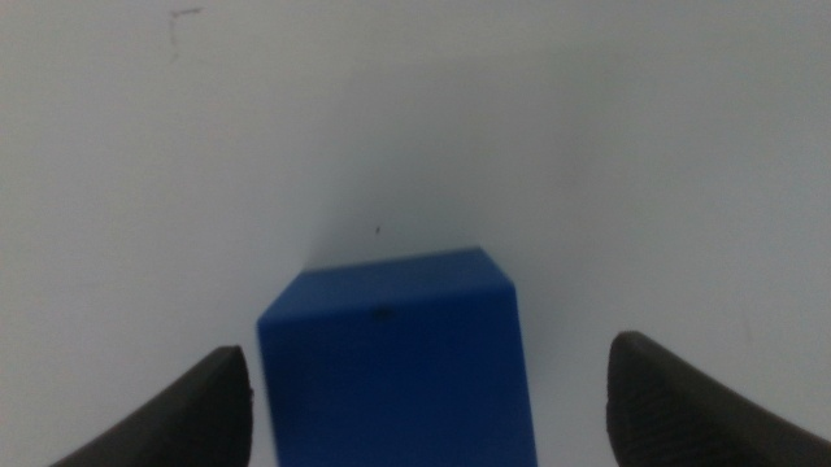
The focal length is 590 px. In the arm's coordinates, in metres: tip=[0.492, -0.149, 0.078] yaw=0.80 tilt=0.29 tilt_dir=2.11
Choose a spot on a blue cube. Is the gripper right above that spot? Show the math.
Blue cube: pixel (395, 357)
Going straight down, the gripper lands at: (429, 369)
Gap right in the picture ~ -0.007 m
Gap up in the picture ~ 0.003 m
Picture right, in the arm's axes = (cos(yaw), sin(yaw)) = (cos(0.80), sin(0.80)) = (0.697, 0.717)
Picture up, in the arm's axes = (-sin(yaw), cos(yaw)) = (-0.717, 0.697)
Move = gap right * picture right + gap up * picture up = -0.007 * (0.697, 0.717) + 0.003 * (-0.717, 0.697) = (-0.007, -0.003) m
Target = tip + move = (0.492, -0.149) + (-0.007, -0.003) = (0.485, -0.152) m
Length of the move = sqrt((-0.007)**2 + (-0.003)**2) = 0.008 m
Lined up (within 0.02 m)? 0.008 < 0.02, so yes
